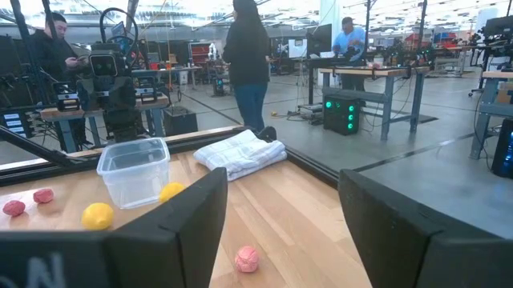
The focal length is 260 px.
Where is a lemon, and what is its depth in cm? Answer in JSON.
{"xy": [98, 213], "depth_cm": 40.7}
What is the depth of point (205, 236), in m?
0.084
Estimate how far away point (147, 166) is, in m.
0.453
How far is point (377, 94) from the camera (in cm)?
315.1
